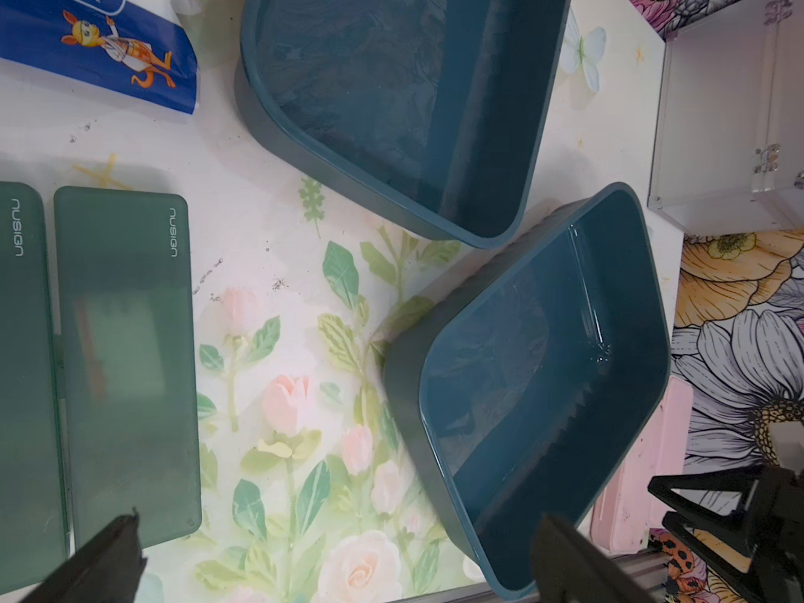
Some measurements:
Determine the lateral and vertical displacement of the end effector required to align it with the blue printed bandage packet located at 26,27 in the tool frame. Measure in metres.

0.160 meters left, 0.115 meters up

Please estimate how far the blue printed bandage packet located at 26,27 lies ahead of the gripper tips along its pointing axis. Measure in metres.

0.183 meters

